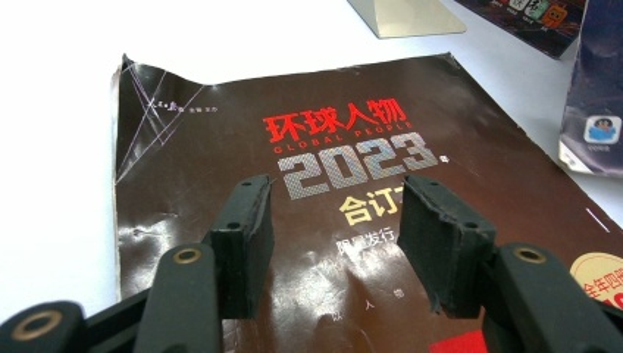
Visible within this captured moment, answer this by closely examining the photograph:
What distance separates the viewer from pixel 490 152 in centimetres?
17.2

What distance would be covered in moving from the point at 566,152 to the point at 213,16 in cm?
23.8

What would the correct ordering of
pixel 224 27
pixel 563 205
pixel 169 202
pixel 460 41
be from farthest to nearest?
pixel 460 41, pixel 224 27, pixel 563 205, pixel 169 202

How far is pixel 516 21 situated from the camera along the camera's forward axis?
0.848 ft

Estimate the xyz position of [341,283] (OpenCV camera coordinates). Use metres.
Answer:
(0.011, 0.040, 0.119)

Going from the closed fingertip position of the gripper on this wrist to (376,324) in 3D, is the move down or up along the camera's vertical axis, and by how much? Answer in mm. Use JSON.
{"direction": "down", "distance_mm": 45}

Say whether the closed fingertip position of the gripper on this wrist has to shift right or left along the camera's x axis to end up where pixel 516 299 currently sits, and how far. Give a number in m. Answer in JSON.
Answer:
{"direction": "right", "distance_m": 0.025}

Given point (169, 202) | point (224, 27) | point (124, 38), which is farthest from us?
point (224, 27)

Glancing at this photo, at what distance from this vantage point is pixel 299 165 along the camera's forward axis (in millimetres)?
149

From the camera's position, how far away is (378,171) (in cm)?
15.3

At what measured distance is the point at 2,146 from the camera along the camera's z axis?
0.473ft

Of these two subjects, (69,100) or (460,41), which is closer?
(69,100)

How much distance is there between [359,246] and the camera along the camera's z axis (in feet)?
0.423

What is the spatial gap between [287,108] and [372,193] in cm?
6.4

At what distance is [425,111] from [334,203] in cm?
8.7

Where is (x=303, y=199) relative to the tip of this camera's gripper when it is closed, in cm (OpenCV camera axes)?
(-1.3, 0.2, 2.5)

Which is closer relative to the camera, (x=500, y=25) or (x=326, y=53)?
(x=326, y=53)

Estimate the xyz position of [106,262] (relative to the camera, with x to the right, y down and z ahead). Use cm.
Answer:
(-7.7, 3.2, 11.9)

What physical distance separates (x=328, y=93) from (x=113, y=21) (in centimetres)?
15.7

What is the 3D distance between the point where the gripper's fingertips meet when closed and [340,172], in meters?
0.037

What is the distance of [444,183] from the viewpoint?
0.155 metres

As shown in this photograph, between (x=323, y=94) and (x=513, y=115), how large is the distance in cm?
12.5

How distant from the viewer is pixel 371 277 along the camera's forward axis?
122 mm

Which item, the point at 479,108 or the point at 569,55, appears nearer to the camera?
the point at 479,108

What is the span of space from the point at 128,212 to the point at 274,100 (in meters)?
0.089

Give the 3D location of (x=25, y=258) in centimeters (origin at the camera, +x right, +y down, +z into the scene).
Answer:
(-10.5, 3.0, 11.6)

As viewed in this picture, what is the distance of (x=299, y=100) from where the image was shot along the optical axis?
0.174m
